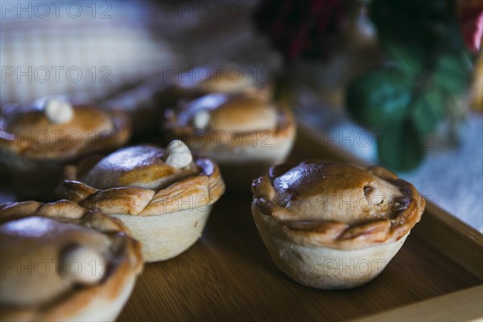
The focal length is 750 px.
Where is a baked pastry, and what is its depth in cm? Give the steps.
Location: (334, 220)
Endpoints: (253, 218), (416, 221)
Span in pixels = √((416 − 253)² + (221 − 218)²) = 163 px
Real span ≈ 7.0 cm
Depth = focal length × real span / span in pixels = 750 × 7.0 / 163 = 32.2 cm
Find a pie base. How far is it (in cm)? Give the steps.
Location: (324, 258)
Endpoints: (266, 247), (382, 270)
Span in pixels = √((382 − 266)² + (270 − 247)²) = 118 px
Real span ≈ 5.1 cm
Depth = focal length × real span / span in pixels = 750 × 5.1 / 118 = 32.4 cm
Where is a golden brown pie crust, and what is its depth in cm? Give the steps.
Location: (334, 227)
Endpoints: (253, 201), (419, 214)
Span in pixels = √((419 − 253)² + (214 − 201)²) = 167 px
Real span ≈ 7.0 cm
Depth = focal length × real span / span in pixels = 750 × 7.0 / 167 = 31.4 cm
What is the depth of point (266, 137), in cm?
39.8
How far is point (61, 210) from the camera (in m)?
0.311
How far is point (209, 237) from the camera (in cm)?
37.9
